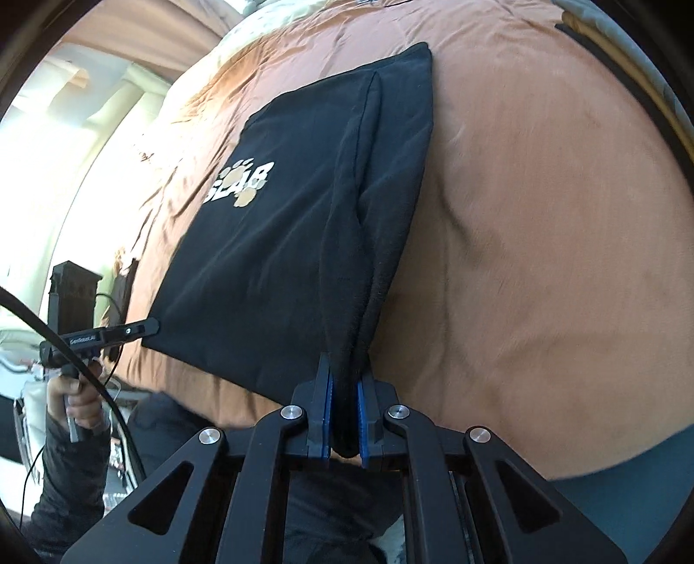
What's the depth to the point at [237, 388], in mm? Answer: 231 mm
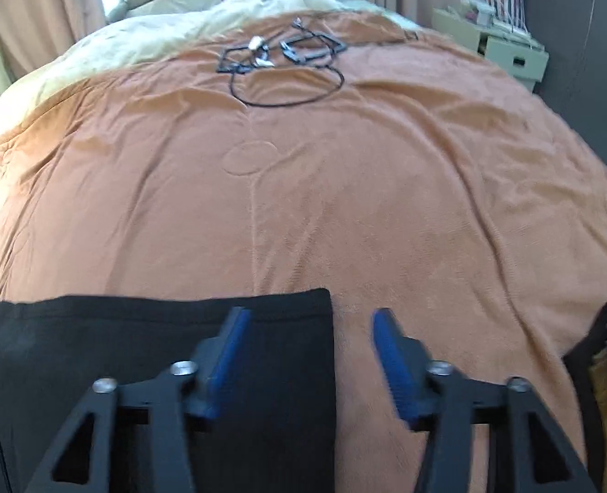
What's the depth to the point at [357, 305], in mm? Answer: 198 mm
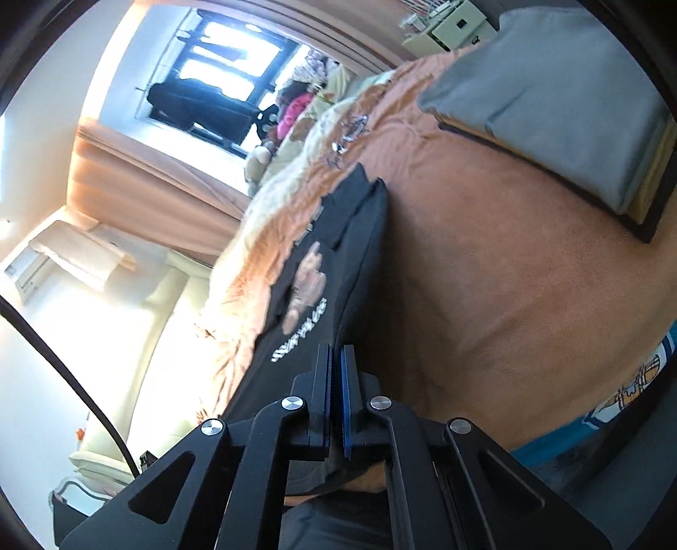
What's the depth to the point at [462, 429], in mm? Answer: 63 mm
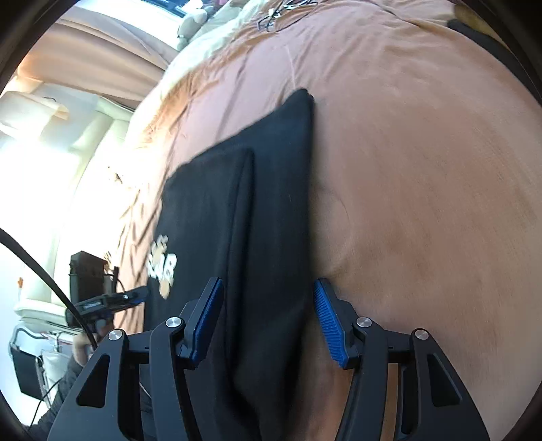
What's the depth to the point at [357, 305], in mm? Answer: 108 mm
